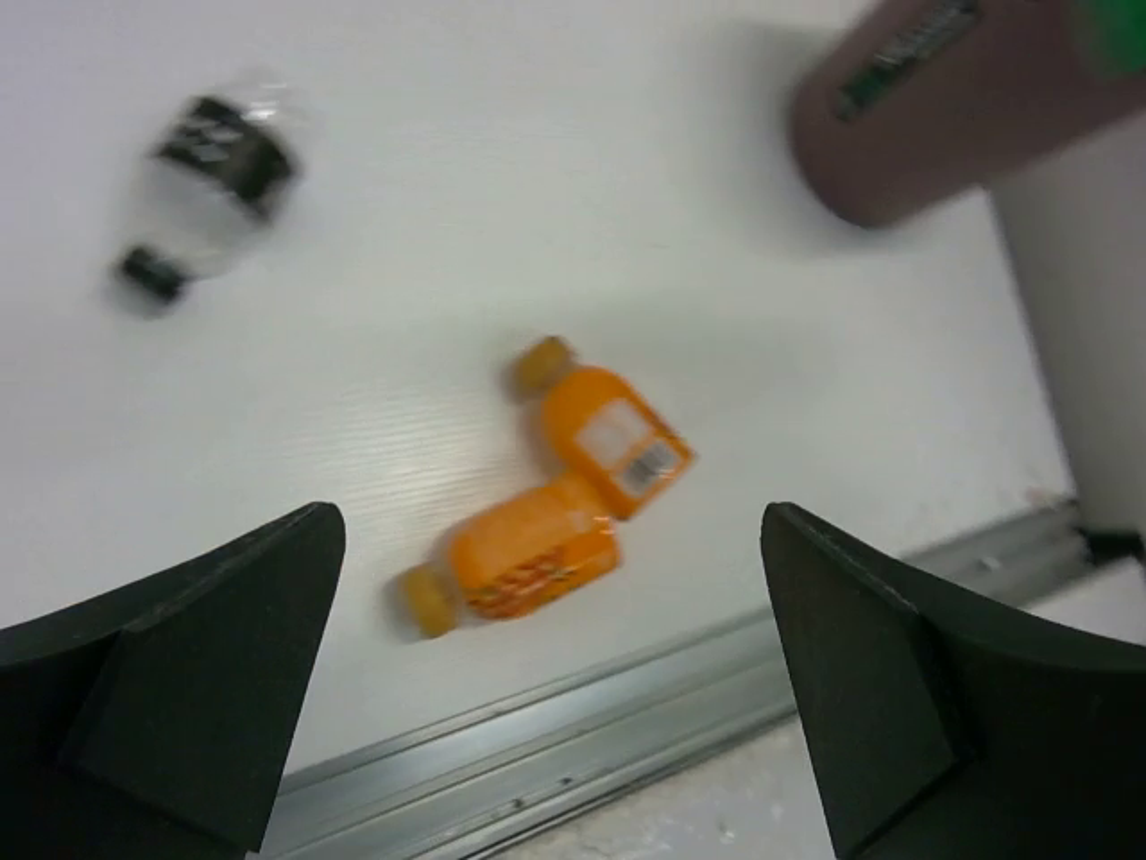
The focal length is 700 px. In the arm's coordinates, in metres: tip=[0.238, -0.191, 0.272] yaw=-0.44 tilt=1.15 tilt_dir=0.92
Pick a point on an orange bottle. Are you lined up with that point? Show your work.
Orange bottle: at (534, 547)
Spot straight below the gripper: (367, 567)
Error right in the picture ≈ 0.075 m
Error up in the picture ≈ 0.009 m
Picture right, in the arm's axes = (cos(yaw), sin(yaw)) = (cos(-0.44), sin(-0.44)) = (0.905, -0.426)
Picture up, in the arm's axes = (-sin(yaw), cos(yaw)) = (0.426, 0.905)
Move = error right * picture right + error up * picture up = 0.075 * (0.905, -0.426) + 0.009 * (0.426, 0.905) = (0.072, -0.024) m
New position = tip + move = (0.238, -0.191) + (0.072, -0.024) = (0.310, -0.215) m
Distance to move = sqrt(0.072^2 + (-0.024)^2) = 0.076 m
Lined up (within 0.02 m)? 0.076 >= 0.02, so no
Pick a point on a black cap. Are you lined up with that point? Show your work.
Black cap: at (145, 267)
Spot straight below the gripper: (367, 567)
Error right in the picture ≈ -0.121 m
Error up in the picture ≈ 0.142 m
Picture right, in the arm's axes = (cos(yaw), sin(yaw)) = (cos(-0.44), sin(-0.44)) = (0.905, -0.426)
Picture up, in the arm's axes = (-sin(yaw), cos(yaw)) = (0.426, 0.905)
Move = error right * picture right + error up * picture up = -0.121 * (0.905, -0.426) + 0.142 * (0.426, 0.905) = (-0.049, 0.180) m
New position = tip + move = (0.238, -0.191) + (-0.049, 0.180) = (0.189, -0.011) m
Distance to move = sqrt((-0.049)^2 + 0.180^2) = 0.187 m
Lined up (within 0.02 m)? 0.187 >= 0.02, so no
